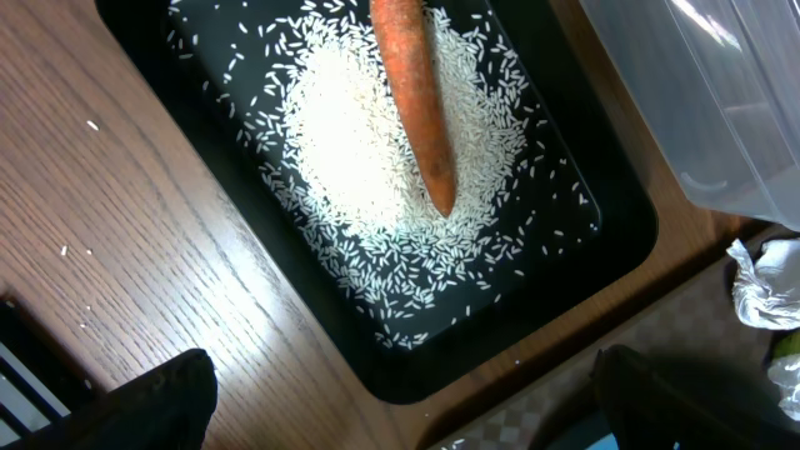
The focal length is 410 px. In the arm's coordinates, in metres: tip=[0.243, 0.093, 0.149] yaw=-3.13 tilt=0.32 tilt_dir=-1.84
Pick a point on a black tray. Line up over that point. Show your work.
Black tray: pixel (404, 374)
Going straight down, the gripper lands at: (378, 243)
Gap right in the picture ≈ 0.016 m
Gap up in the picture ≈ -0.080 m
Picture right, in the arm's axes = (cos(yaw), sin(yaw)) = (cos(-3.13), sin(-3.13)) = (-1.000, -0.012)
Picture up, in the arm's axes = (-sin(yaw), cos(yaw)) = (0.012, -1.000)
Move = gap right * picture right + gap up * picture up = 0.016 * (-1.000, -0.012) + (-0.080) * (0.012, -1.000) = (-0.017, 0.080) m
Target = tip + move = (0.243, 0.093) + (-0.017, 0.080) = (0.226, 0.173) m
Length of the move = sqrt((-0.017)^2 + 0.080^2) = 0.082 m
Lined up before the move (within 0.02 m)? 0.082 >= 0.02, so no
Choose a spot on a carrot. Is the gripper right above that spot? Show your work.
Carrot: pixel (398, 20)
Going straight down, the gripper lands at: (378, 243)
Gap right in the picture ≈ 0.008 m
Gap up in the picture ≈ 0.120 m
Picture right, in the arm's axes = (cos(yaw), sin(yaw)) = (cos(-3.13), sin(-3.13)) = (-1.000, -0.012)
Picture up, in the arm's axes = (-sin(yaw), cos(yaw)) = (0.012, -1.000)
Move = gap right * picture right + gap up * picture up = 0.008 * (-1.000, -0.012) + 0.120 * (0.012, -1.000) = (-0.007, -0.120) m
Target = tip + move = (0.243, 0.093) + (-0.007, -0.120) = (0.236, -0.027) m
Length of the move = sqrt((-0.007)^2 + (-0.120)^2) = 0.120 m
Lined up (within 0.02 m)? 0.120 >= 0.02, so no
